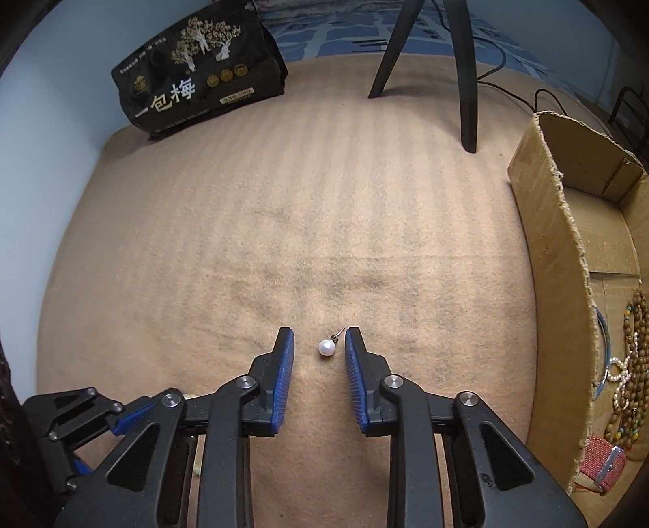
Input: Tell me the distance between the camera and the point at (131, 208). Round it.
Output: 9 inches
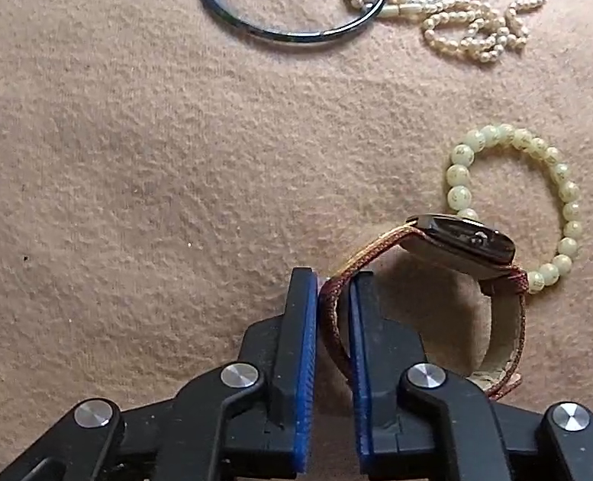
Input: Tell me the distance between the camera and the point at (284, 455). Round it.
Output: 3 inches
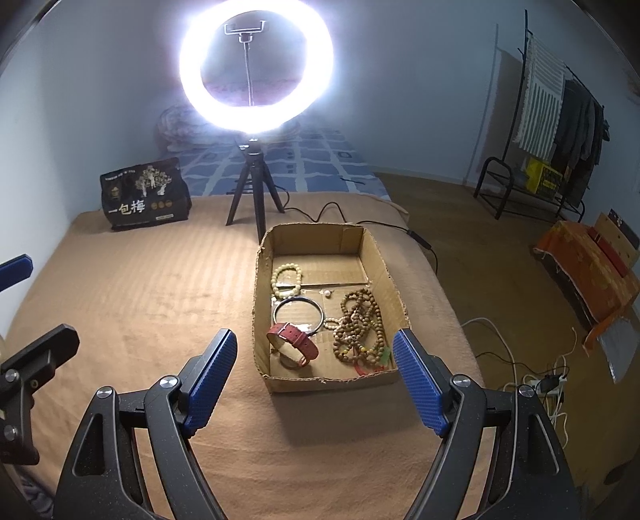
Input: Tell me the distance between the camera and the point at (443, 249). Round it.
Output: 41 inches
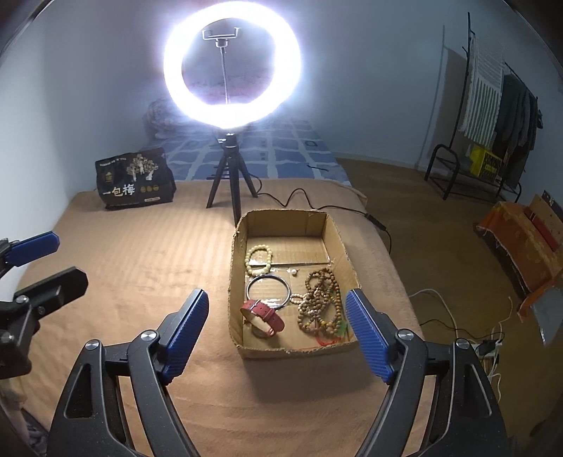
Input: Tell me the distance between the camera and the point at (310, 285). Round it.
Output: 14 inches
